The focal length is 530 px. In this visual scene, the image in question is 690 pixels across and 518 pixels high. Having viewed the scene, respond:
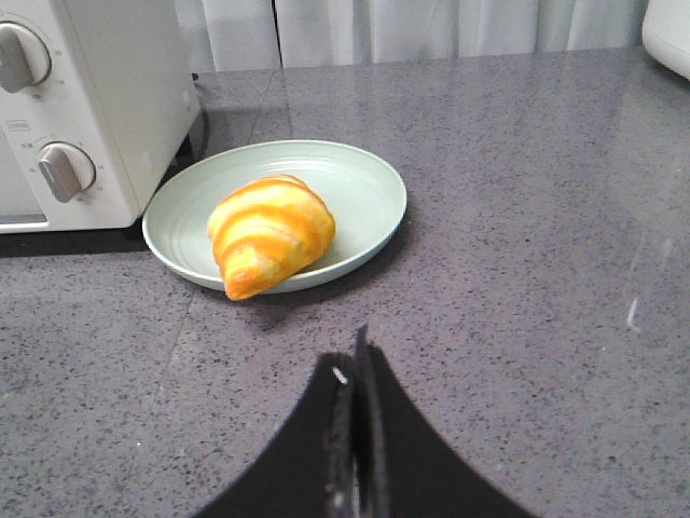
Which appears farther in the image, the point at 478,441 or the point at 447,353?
the point at 447,353

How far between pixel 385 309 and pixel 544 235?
0.139 metres

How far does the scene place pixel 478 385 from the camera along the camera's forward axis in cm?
28.7

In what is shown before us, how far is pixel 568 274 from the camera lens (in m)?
0.353

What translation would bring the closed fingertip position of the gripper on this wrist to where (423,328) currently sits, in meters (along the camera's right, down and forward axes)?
(0.047, 0.018, 0.206)

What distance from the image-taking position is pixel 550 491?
0.239 meters

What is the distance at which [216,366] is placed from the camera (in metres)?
0.310

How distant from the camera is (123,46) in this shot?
372mm

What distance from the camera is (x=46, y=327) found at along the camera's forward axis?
0.345 metres

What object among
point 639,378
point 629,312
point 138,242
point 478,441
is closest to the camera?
point 478,441

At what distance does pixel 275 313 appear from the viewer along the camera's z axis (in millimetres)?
342

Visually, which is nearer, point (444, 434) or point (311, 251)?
point (444, 434)

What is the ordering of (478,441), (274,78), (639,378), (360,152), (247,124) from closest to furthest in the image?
1. (478,441)
2. (639,378)
3. (360,152)
4. (247,124)
5. (274,78)

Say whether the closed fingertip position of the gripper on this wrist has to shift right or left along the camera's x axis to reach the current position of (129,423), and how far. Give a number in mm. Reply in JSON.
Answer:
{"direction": "left", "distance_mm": 115}

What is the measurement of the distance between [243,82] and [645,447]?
60.2 centimetres

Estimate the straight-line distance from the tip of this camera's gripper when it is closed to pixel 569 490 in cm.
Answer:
17.5

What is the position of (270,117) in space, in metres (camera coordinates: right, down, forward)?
(-0.081, -0.146, 0.599)

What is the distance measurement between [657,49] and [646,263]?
0.371 metres

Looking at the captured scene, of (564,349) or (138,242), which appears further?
(138,242)

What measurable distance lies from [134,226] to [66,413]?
0.156m

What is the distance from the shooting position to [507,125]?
0.541 meters

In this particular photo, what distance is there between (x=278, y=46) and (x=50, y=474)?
1.933 feet

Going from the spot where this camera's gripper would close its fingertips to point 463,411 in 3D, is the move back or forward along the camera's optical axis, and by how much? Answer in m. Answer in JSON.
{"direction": "forward", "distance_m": 0.158}

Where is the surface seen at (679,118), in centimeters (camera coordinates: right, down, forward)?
(33.4, -12.7, 52.9)

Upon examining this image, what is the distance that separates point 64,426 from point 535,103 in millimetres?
528

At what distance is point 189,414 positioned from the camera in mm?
284

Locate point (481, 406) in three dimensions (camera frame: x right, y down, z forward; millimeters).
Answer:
(72, 83, 277)
